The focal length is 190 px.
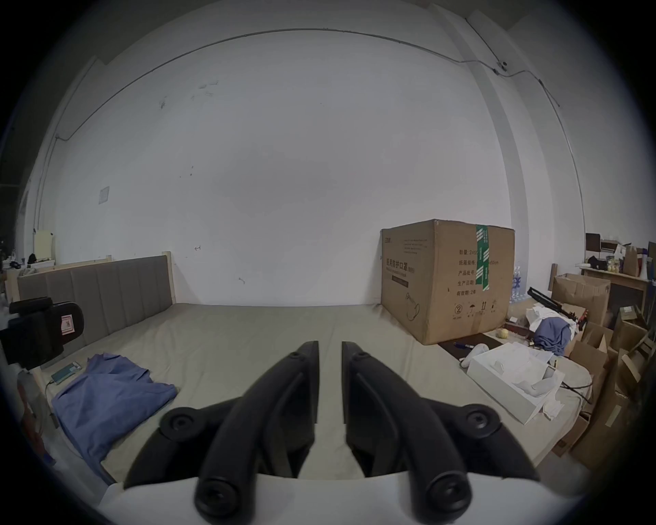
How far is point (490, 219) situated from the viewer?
125.4 cm

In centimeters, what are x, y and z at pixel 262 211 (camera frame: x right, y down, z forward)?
(-41.7, -32.9, 117.5)

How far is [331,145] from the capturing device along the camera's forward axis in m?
1.161

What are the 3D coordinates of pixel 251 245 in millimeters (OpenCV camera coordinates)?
(-488, -111, 1190)

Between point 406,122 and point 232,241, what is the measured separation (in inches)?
60.50

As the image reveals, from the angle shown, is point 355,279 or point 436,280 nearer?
point 436,280

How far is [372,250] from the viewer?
4.097ft

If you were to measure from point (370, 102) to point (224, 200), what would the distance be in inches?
51.35

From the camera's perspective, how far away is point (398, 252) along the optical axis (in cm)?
98.5

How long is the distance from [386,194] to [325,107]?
2.621 ft

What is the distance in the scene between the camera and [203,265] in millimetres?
1173

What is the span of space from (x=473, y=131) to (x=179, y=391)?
246.2 cm

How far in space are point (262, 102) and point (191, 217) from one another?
101.0cm

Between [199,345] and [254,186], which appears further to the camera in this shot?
[254,186]

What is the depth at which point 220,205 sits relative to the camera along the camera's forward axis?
1146 mm

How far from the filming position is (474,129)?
1163 mm

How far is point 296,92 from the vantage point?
1.098 m

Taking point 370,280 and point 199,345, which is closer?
point 199,345

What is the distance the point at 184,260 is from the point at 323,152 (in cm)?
123.5

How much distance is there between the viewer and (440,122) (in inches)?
45.56

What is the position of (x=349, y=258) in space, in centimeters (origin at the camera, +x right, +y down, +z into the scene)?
(13.7, -2.5, 124.4)
